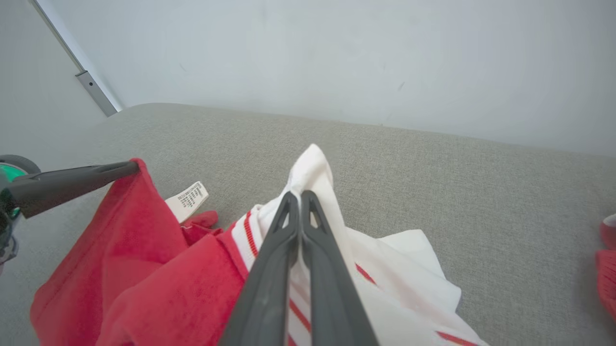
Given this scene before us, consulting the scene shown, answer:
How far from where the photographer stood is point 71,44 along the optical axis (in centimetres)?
72.8

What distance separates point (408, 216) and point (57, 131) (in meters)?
1.073

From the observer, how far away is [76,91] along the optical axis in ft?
2.497

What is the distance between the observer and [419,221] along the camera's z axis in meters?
0.202

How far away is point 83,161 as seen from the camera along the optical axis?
14.79 inches

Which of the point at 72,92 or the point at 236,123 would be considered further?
the point at 72,92

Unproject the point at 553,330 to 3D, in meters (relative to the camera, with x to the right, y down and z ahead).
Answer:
(0.154, 0.099, 0.135)

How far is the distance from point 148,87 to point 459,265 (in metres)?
0.904

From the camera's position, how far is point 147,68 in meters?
0.680

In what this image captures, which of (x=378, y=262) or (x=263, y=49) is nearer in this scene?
(x=378, y=262)

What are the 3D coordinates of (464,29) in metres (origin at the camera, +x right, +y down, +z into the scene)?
(0.224, -0.204, 0.325)

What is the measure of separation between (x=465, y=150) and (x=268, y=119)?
0.904 ft

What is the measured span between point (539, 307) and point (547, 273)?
2.8 centimetres

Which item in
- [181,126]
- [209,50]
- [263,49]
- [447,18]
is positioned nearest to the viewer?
[447,18]

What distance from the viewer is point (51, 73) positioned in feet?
2.288

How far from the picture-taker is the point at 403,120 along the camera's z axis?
46.0cm

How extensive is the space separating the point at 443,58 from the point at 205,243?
416mm

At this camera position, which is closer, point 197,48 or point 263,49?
point 263,49

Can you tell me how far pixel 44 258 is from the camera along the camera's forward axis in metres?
0.248

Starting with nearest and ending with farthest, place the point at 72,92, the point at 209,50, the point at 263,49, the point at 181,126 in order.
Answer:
1. the point at 181,126
2. the point at 263,49
3. the point at 209,50
4. the point at 72,92

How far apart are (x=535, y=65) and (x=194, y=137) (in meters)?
0.506

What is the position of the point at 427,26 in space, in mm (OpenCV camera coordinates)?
(179, -217, 343)

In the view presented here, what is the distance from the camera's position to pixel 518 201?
20.5cm
